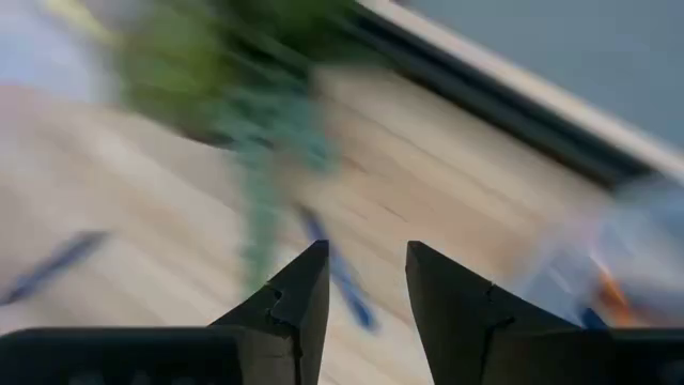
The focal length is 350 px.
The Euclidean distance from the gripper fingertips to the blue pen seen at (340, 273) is 12cm.
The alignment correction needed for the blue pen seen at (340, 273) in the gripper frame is 1cm to the left and 7cm down.
